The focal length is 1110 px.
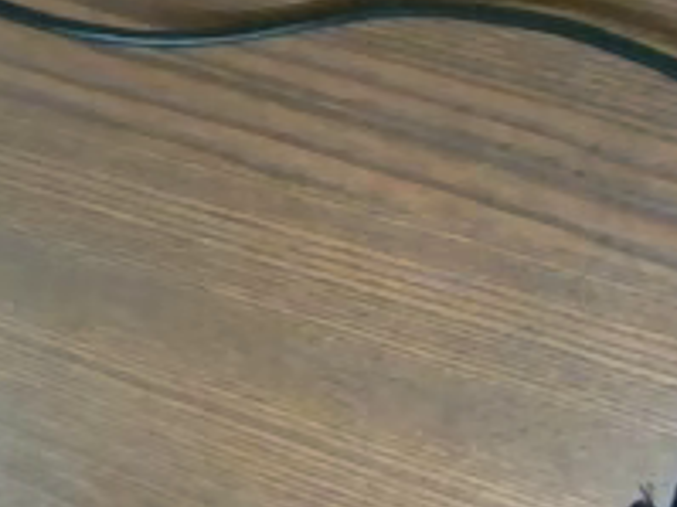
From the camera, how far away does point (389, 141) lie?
28.8cm

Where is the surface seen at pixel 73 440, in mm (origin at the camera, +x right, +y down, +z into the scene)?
(-77, 54, 320)

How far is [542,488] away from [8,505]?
5.97 inches

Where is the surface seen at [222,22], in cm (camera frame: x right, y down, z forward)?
(-3.1, -6.2, 29.1)

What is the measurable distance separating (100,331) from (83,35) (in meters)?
0.084

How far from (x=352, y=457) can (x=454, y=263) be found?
59 millimetres

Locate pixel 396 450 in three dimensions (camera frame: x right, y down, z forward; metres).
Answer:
(0.013, 0.050, 0.301)

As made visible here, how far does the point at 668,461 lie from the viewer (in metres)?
0.288

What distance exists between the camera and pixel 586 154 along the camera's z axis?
10.99 inches

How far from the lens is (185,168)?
0.984 ft

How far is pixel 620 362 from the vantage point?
0.286 metres

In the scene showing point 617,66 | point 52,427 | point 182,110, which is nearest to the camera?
point 617,66

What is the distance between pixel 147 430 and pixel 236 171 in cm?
7.8

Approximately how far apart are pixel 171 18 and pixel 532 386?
13.2cm

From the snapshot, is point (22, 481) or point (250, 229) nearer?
point (250, 229)

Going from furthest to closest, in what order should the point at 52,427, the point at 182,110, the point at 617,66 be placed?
the point at 52,427 → the point at 182,110 → the point at 617,66

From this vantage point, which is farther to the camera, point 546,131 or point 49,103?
point 49,103

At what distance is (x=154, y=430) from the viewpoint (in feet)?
1.031

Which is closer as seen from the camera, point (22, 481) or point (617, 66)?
point (617, 66)

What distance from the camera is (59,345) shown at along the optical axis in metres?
0.316

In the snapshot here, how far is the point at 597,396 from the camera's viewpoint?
0.288 metres

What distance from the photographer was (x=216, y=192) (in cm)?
29.9
